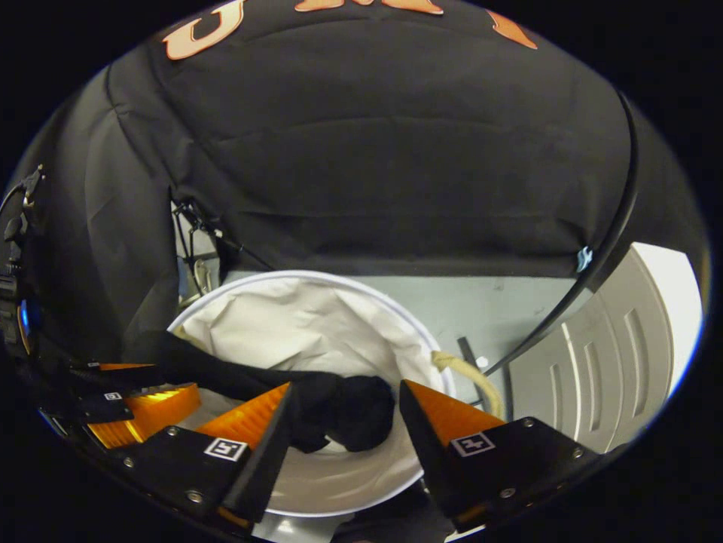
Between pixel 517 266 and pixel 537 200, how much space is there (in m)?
0.409

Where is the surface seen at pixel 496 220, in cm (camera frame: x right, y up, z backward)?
(52.8, 22.4, -81.3)

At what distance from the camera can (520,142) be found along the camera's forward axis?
1.733ft

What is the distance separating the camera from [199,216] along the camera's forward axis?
29.24 inches

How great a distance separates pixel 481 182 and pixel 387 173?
320 mm

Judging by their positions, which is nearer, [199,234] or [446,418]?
[446,418]

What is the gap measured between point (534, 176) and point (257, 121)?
911 mm

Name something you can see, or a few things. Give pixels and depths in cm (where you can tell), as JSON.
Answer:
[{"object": "garment", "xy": [348, 411]}, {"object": "white ribbed panel", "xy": [611, 339]}, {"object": "rope handle", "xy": [472, 377]}, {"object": "hamper", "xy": [280, 277]}, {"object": "grey floor", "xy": [498, 302], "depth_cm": 96.1}]

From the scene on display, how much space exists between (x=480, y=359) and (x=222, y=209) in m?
1.176

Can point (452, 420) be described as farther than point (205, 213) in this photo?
No

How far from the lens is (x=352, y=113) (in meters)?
0.514

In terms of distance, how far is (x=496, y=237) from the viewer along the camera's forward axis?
88.9 cm

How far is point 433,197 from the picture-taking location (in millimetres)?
755

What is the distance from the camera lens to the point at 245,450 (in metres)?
0.067

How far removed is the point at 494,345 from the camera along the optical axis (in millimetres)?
815

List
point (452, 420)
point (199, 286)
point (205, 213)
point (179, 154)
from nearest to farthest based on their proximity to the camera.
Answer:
point (452, 420), point (179, 154), point (205, 213), point (199, 286)

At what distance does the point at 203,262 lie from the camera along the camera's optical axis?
907mm

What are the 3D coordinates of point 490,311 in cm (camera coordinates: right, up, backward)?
(56.8, -19.0, -93.4)
